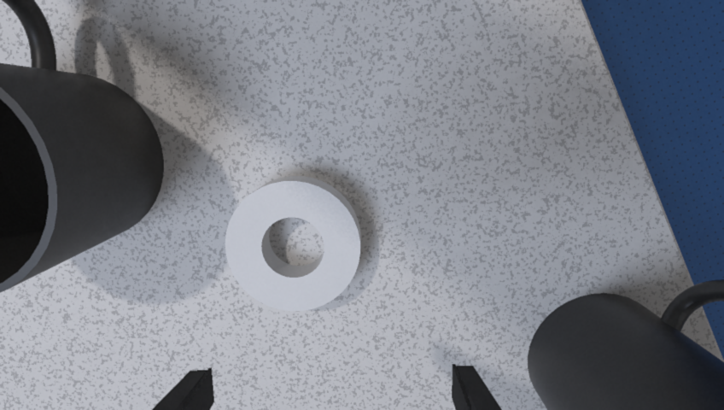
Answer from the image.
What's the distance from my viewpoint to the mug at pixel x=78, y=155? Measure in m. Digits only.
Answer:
0.174
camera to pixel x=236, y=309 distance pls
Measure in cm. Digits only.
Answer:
26.3
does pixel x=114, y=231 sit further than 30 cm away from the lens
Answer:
No
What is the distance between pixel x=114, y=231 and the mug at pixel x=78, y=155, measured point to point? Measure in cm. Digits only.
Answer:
5.9
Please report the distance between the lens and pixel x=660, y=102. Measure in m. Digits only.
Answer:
1.068
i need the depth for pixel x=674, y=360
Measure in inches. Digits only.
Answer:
7.5
